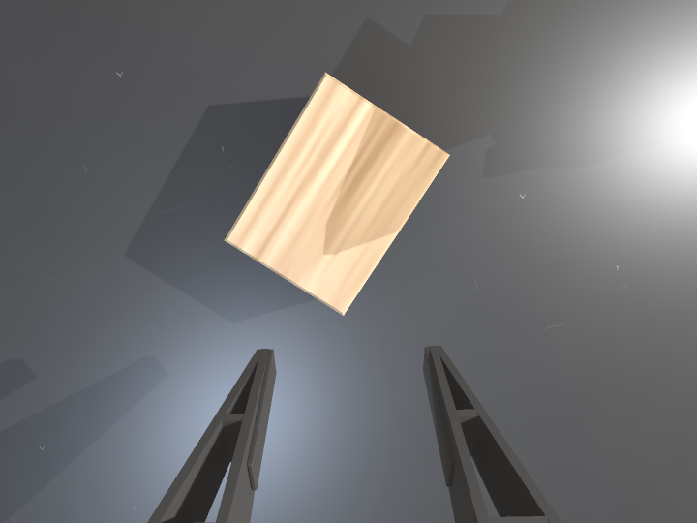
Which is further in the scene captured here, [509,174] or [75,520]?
[75,520]

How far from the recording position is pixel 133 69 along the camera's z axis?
232 millimetres

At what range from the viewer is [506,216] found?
0.780 feet

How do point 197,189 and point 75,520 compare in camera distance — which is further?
point 75,520

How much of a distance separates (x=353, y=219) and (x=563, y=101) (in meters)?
0.120

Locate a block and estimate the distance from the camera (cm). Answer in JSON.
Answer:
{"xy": [336, 195], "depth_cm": 19.1}

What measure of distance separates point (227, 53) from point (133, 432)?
0.201 meters

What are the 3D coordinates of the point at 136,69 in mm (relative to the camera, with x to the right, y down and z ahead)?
(-101, -91, 232)

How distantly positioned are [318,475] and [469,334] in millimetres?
110

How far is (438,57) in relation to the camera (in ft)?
0.746

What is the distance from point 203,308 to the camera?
0.250 m

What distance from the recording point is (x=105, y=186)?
0.242m

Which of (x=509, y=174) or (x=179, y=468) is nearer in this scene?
(x=509, y=174)

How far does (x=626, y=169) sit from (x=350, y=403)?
178 millimetres

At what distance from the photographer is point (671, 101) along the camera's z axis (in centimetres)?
22.7

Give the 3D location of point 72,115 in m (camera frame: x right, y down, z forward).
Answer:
(-0.134, -0.071, 0.237)

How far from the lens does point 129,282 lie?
249 mm

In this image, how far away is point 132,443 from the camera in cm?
26.3
